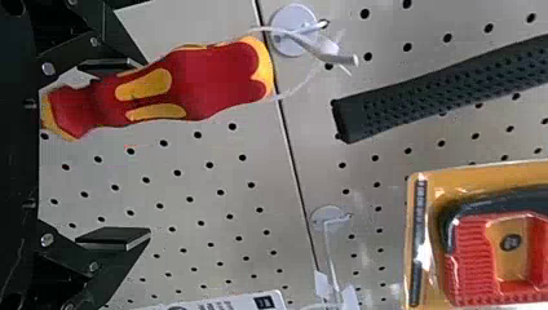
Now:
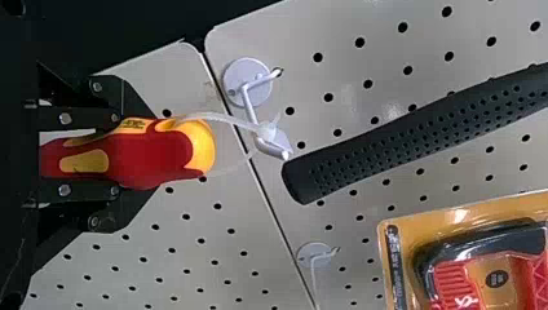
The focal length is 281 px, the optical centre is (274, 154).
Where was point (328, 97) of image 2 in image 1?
[368, 56]
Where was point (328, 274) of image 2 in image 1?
[338, 239]
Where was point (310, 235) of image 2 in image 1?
[327, 198]
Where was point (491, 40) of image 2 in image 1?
[531, 17]
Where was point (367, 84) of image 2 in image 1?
[407, 47]
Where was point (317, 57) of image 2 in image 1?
[364, 13]
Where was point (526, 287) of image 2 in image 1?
[538, 252]
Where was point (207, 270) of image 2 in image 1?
[221, 224]
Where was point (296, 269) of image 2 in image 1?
[307, 232]
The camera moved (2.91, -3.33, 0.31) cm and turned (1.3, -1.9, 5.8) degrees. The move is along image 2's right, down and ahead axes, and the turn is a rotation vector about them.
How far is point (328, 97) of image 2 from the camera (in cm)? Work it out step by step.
Same point in image 1: (368, 56)
Lens distortion: small
Without the rotation = (368, 56) rotated by (-1.3, 1.9, -5.8) degrees = (368, 53)
Disparity in y = 53 − 97 = -44 px
Pixels from centre = 53 − 154 = -101 px
Depth = (focal length × move down − pixels from centre × move ahead) ÷ disparity = (281 × (-3.33) − (-101) × 0.31) ÷ (-44) = (-935.73 − (-31.31)) ÷ (-44) = -904.42 ÷ (-44) = 20.6 cm
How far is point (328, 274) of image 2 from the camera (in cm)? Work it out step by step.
Same point in image 1: (338, 239)
Lens distortion: small
Without the rotation = (338, 239) rotated by (-1.3, 1.9, -5.8) degrees = (357, 239)
Disparity in y = 239 − 274 = -35 px
Pixels from centre = 239 − 154 = 85 px
Depth = (focal length × move down − pixels from centre × move ahead) ÷ disparity = (281 × (-3.33) − 85 × 0.31) ÷ (-35) = (-935.73 − 26.35) ÷ (-35) = -962.08 ÷ (-35) = 27.5 cm
